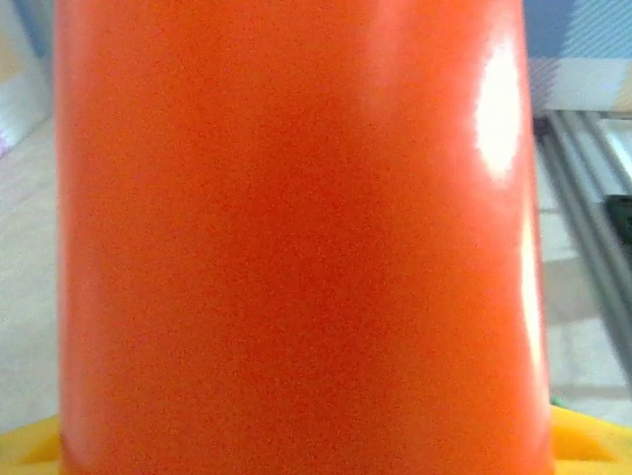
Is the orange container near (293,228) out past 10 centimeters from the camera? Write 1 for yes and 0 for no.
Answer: 0
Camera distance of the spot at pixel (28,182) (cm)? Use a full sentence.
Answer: The distance between the lens and the spot at pixel (28,182) is 56.6 centimeters.
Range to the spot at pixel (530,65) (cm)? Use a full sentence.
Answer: The spot at pixel (530,65) lies at roughly 62.4 centimeters from the camera.
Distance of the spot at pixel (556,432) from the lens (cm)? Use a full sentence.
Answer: From where the picture was taken, the spot at pixel (556,432) is about 6.9 centimeters away.
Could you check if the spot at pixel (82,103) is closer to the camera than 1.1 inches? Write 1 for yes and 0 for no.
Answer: 0
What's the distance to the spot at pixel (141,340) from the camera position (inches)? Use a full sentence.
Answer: The spot at pixel (141,340) appears at a camera distance of 2.0 inches.
